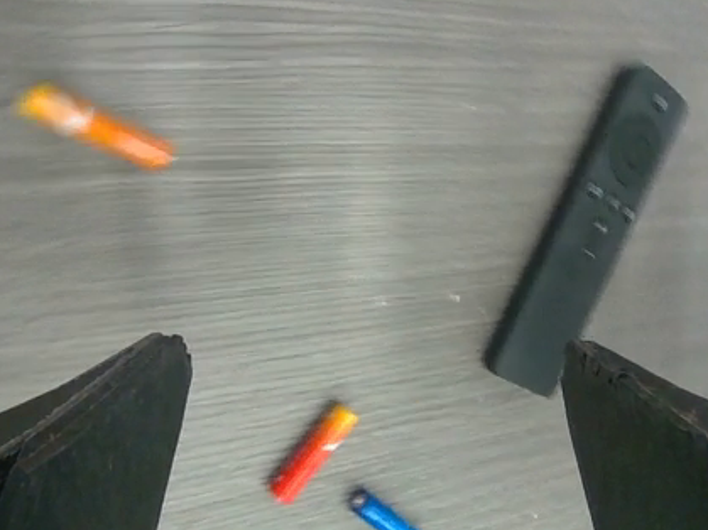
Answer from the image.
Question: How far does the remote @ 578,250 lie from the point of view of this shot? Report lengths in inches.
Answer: 11.4 inches

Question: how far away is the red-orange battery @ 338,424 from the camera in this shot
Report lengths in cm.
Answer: 25.5 centimetres

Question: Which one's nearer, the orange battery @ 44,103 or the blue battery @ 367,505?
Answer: the orange battery

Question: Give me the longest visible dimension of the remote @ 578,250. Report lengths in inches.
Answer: 5.9 inches

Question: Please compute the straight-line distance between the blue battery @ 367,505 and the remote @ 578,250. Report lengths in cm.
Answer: 14.1 centimetres

